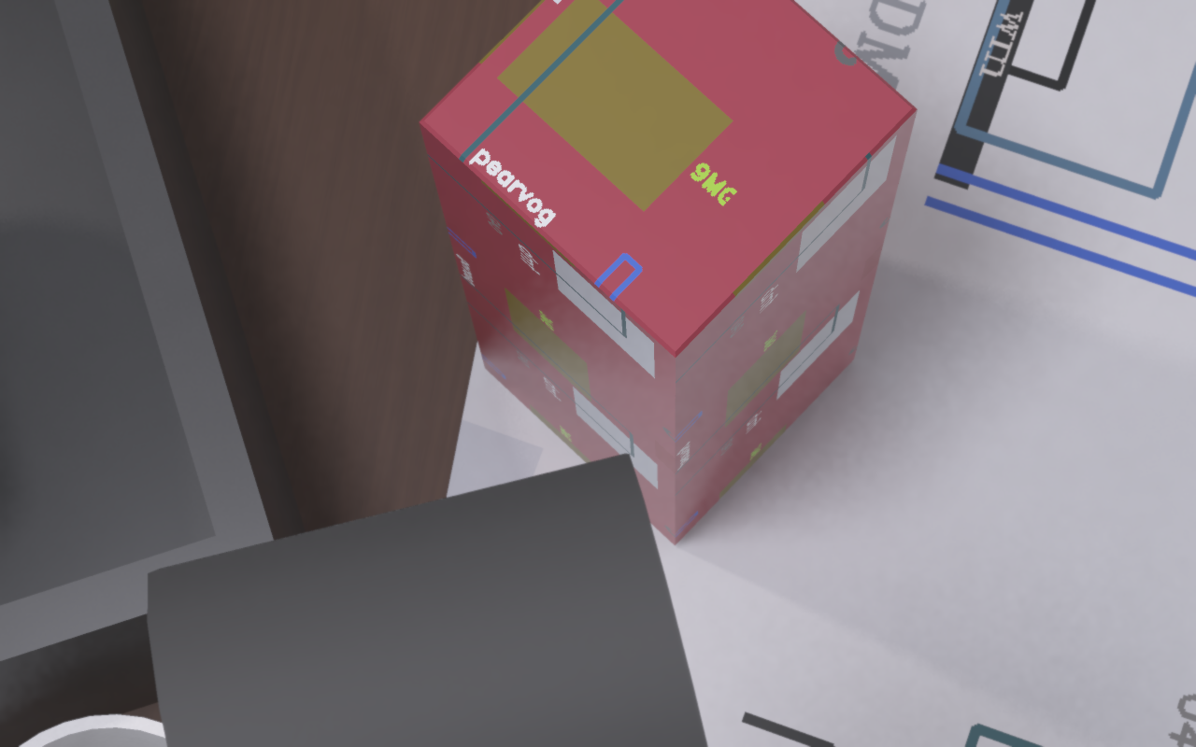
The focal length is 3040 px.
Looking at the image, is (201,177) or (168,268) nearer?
(168,268)

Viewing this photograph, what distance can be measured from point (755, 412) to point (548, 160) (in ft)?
0.504

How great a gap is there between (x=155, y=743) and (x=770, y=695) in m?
0.169

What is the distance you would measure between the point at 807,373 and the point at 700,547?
68mm

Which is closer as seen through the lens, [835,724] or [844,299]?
[844,299]

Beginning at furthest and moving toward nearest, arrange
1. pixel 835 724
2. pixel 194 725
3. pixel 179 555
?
pixel 835 724 → pixel 179 555 → pixel 194 725

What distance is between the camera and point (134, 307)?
2.681 ft

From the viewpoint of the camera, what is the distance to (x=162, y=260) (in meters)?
0.698

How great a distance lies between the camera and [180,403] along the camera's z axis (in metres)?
0.691

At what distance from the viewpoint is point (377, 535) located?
1.250ft

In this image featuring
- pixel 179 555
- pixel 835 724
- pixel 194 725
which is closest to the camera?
pixel 194 725

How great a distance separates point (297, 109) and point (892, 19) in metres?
0.165

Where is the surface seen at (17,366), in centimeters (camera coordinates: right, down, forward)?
(-15.6, -0.2, 81.4)

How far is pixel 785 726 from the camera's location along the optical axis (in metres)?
0.791

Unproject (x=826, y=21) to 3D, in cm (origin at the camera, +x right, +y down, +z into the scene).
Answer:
(6.3, -9.7, 83.4)

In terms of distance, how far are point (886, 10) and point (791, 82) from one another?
0.240 m

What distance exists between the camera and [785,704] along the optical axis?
79.2cm

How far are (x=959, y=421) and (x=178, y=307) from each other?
22.4 cm

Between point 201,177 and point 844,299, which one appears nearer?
point 844,299

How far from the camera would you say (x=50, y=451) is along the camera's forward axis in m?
0.809

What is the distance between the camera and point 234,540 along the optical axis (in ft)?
2.242

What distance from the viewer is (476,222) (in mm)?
644

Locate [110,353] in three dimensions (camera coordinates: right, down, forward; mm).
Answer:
(-131, -5, 815)
